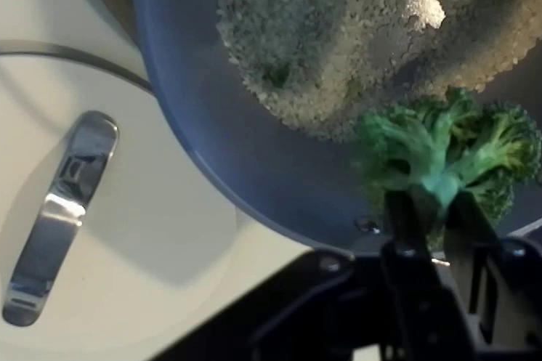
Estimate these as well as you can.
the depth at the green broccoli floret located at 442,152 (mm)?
171
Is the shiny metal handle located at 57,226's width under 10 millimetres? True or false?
False
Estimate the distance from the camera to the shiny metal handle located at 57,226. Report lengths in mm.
295
